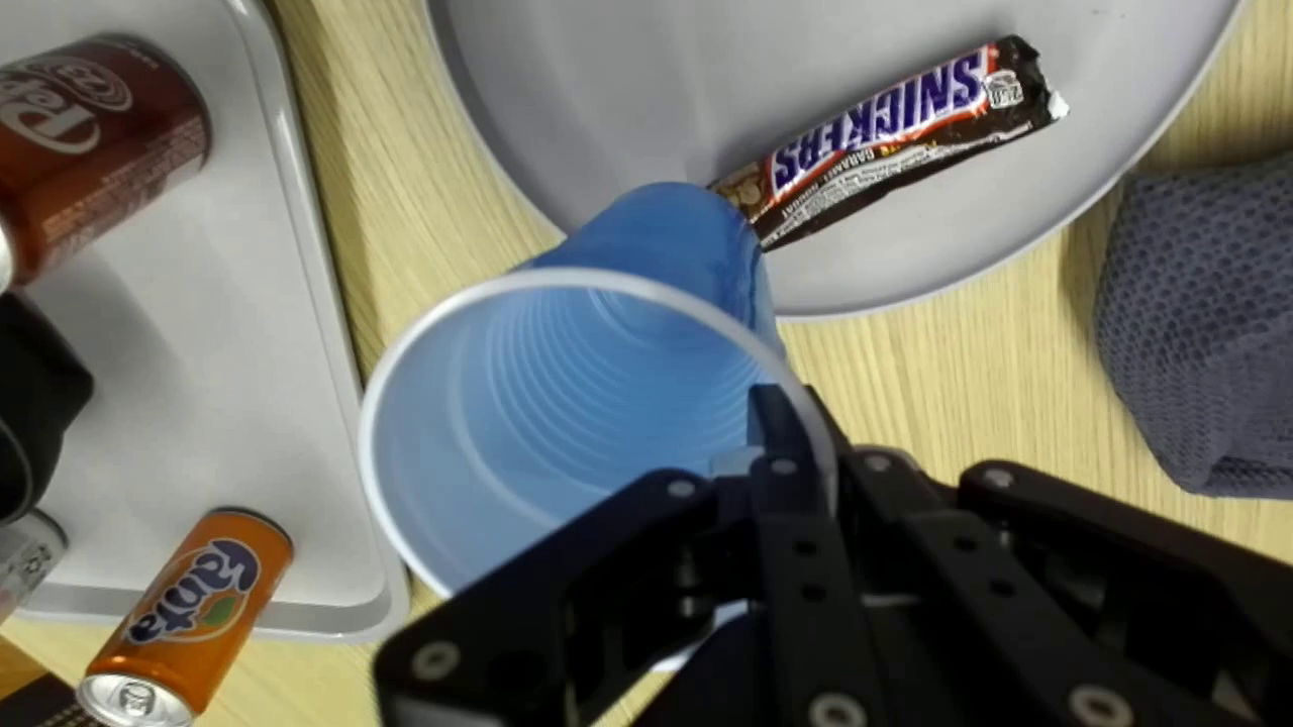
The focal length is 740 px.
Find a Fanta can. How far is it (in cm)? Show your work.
Pixel: (197, 607)
Edges: (145, 592), (235, 660)
Size in pixels = sqrt((235 - 145)^2 + (660 - 592)^2) = 113 px
Actual size ≈ 5.6 cm
Depth = focal length * actual size / size in pixels = 740 * 5.6 / 113 = 36.7 cm
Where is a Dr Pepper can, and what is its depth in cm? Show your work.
Pixel: (91, 150)
Edges: (60, 48), (116, 224)
Size in pixels = sqrt((116 - 60)^2 + (224 - 48)^2) = 185 px
Actual size ≈ 6.2 cm
Depth = focal length * actual size / size in pixels = 740 * 6.2 / 185 = 24.8 cm
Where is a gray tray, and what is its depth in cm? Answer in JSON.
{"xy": [222, 302], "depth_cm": 34.1}
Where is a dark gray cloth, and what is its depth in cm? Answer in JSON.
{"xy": [1201, 333], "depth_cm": 25.8}
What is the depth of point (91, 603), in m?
0.471
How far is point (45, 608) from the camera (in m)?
0.471
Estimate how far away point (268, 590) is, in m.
0.411
